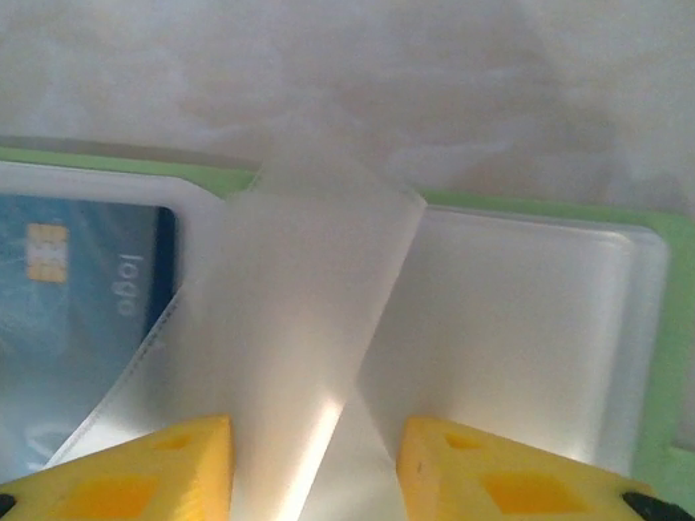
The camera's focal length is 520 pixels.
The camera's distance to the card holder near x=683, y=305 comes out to 0.092 m.
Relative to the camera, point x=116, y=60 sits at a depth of 0.097 m.
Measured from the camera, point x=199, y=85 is 0.096 m away.
